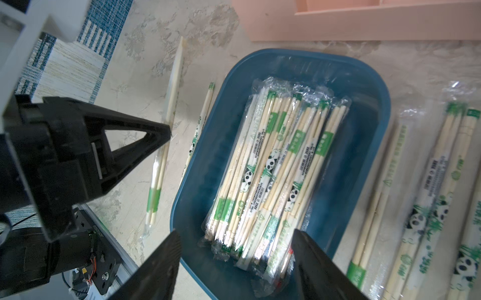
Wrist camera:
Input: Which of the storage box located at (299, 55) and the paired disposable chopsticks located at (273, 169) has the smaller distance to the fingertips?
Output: The paired disposable chopsticks are closer.
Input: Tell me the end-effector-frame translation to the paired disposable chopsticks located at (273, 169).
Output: It's 45 mm right, 30 mm down and 121 mm forward.
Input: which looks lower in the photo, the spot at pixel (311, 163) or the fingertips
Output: The fingertips are lower in the photo.
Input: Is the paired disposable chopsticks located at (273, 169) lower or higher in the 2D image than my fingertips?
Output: In the 2D image, the paired disposable chopsticks located at (273, 169) appears higher than the fingertips.
